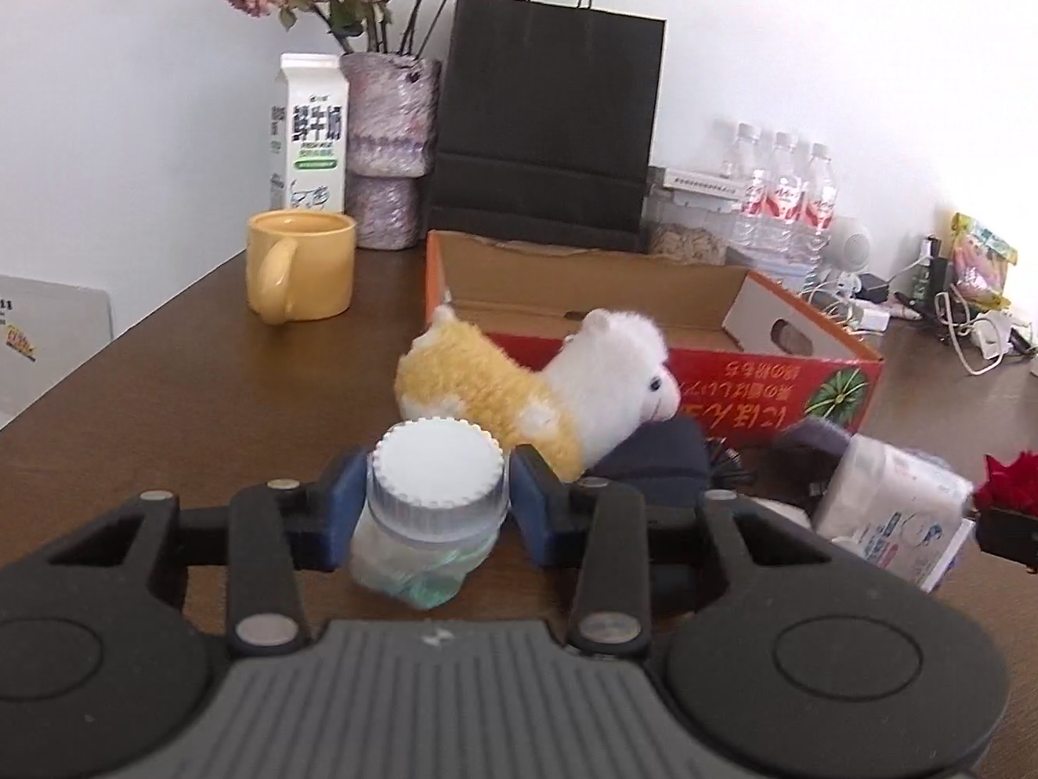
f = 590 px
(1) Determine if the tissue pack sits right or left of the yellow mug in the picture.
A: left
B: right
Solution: B
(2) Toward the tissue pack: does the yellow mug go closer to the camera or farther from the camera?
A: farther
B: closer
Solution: B
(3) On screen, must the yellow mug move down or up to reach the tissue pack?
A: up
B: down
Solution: B
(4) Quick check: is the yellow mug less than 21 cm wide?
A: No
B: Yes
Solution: B
